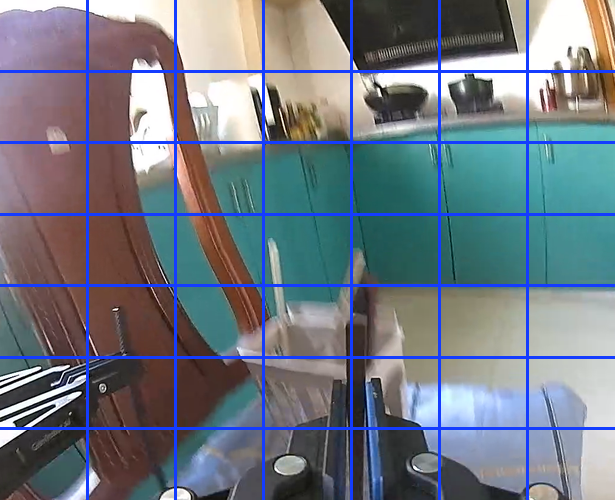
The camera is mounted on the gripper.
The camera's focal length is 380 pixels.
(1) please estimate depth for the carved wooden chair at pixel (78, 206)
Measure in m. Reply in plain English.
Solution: It's roughly 0.34 meters from the lens.
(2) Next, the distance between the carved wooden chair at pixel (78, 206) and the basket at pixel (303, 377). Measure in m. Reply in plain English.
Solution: It comes to 0.28 meters.
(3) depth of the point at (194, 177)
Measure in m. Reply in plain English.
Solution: About 0.47 meters.
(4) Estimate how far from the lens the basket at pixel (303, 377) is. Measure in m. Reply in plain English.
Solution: Around 0.29 meters.
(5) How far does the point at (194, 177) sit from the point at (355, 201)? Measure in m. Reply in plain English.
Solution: Somewhere around 1.31 meters.
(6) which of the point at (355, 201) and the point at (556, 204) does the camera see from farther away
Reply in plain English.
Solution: The point at (355, 201) is deeper.
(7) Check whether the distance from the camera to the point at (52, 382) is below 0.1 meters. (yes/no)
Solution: no
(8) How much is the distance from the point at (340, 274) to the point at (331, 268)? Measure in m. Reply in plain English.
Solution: I'd say 0.07 meters.
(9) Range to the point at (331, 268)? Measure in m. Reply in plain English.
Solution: Looks like 1.53 meters.
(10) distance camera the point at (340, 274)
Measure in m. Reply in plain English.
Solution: Maybe 1.58 meters.
